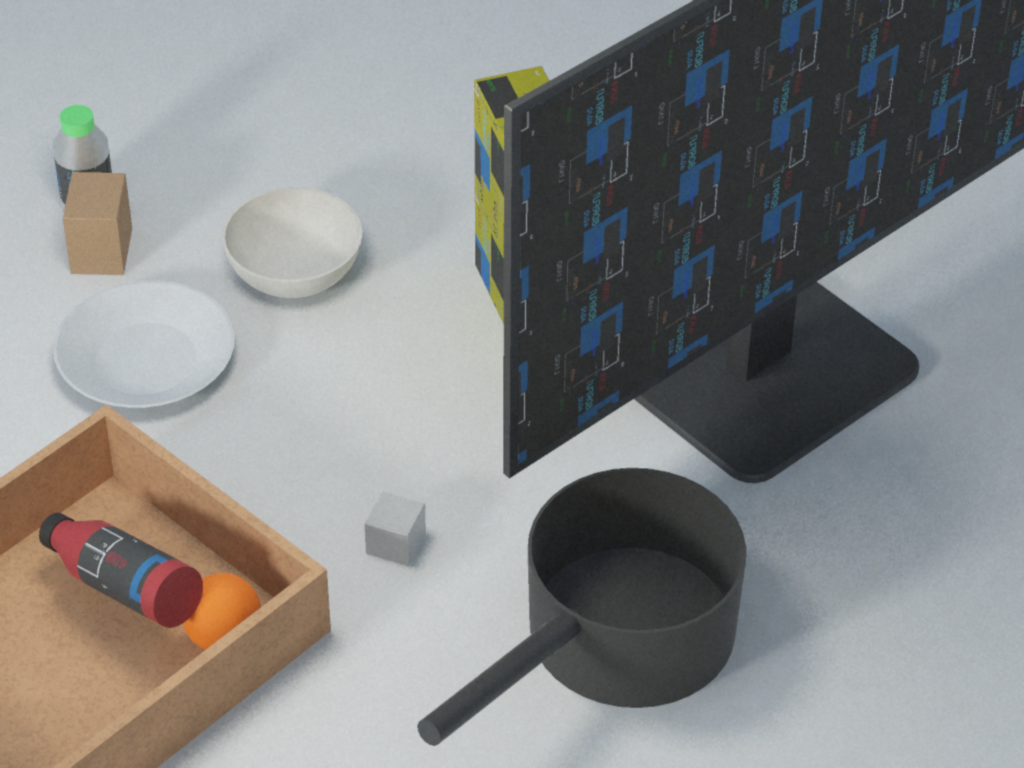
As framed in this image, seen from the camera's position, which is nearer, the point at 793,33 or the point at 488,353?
the point at 793,33

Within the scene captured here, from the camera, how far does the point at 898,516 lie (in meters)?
2.314

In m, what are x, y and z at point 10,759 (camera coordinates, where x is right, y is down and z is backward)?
(-0.383, 0.287, -2.132)

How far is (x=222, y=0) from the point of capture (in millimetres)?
2793

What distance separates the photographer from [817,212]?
7.578 ft

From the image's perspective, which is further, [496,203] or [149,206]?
[149,206]

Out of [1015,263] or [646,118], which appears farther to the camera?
[1015,263]

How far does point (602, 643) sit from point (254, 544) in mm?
299

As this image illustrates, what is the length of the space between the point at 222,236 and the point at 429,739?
2.088ft

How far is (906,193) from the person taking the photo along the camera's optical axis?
239.5cm

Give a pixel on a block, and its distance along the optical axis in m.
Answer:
[395,528], 2.252 m

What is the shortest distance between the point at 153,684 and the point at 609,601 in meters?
0.369

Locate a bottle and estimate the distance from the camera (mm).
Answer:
(125,568), 2151 mm

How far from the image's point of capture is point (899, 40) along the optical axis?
2245 millimetres

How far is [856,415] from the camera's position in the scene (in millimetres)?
2383

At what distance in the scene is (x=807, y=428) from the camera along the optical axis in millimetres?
2370

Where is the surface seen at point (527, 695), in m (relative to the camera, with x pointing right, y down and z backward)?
(0.012, 0.244, -2.181)

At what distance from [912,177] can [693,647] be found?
1.634 ft

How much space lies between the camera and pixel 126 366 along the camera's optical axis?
2426mm
